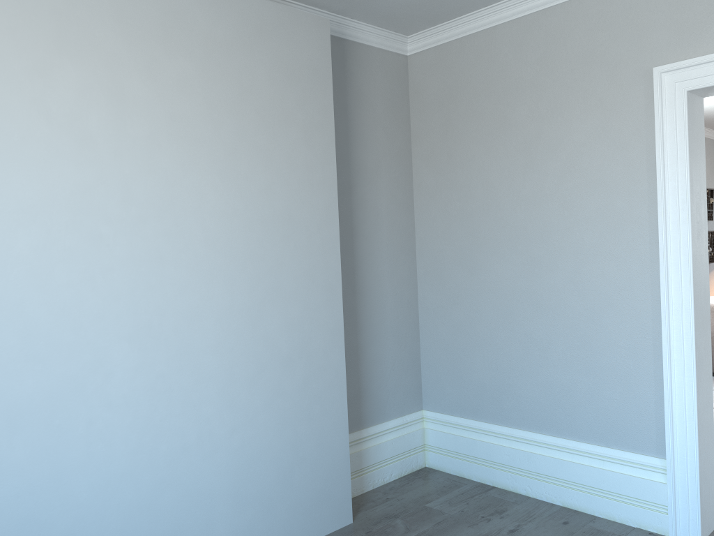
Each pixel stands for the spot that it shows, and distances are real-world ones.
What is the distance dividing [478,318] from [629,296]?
913 mm

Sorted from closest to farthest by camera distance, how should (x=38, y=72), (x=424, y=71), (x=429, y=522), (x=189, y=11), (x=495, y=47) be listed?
(x=38, y=72), (x=189, y=11), (x=429, y=522), (x=495, y=47), (x=424, y=71)

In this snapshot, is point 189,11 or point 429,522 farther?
point 429,522

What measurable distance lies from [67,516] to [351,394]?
1.71 m

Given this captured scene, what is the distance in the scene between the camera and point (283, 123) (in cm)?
295

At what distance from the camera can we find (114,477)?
2.37 meters

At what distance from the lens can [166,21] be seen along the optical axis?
8.34ft

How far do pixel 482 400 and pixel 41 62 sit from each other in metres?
2.85

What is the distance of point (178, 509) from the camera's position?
8.36 feet

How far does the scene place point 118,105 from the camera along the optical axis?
7.88 feet

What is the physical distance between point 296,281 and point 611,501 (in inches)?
75.9

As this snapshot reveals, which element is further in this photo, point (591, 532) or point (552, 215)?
point (552, 215)

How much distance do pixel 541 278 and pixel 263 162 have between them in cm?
163

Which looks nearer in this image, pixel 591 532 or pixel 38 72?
pixel 38 72

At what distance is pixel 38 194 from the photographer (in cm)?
219

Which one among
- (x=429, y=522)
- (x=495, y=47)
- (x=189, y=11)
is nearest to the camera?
(x=189, y=11)

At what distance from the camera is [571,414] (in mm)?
3292

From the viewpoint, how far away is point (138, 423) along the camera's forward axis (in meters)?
2.44

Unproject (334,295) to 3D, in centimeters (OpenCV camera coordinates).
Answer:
(-12, 16, 316)

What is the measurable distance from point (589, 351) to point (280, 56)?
7.03 ft

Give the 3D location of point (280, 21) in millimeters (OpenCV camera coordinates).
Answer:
(-364, -1155, 2945)

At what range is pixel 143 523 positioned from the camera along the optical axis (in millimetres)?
2444

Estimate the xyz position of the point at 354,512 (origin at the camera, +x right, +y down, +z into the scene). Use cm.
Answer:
(-1, 134, 335)
